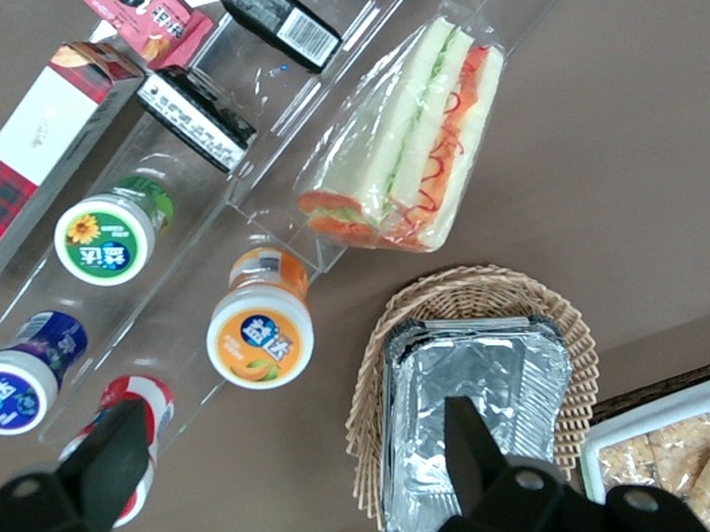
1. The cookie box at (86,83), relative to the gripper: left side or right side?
Pretty sure it's left.
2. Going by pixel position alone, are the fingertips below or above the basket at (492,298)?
In the picture, the fingertips are below the basket at (492,298).
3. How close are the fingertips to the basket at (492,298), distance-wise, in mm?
It's 395 millimetres.
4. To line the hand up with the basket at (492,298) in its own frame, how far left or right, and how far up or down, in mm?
It's 166 millimetres to the right and 65 millimetres down in the gripper's frame.
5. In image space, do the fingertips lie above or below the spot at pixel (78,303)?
The fingertips appear below the spot at pixel (78,303) in the 2D image.
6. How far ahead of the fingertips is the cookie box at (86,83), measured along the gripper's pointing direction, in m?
0.200 metres along the approach axis.
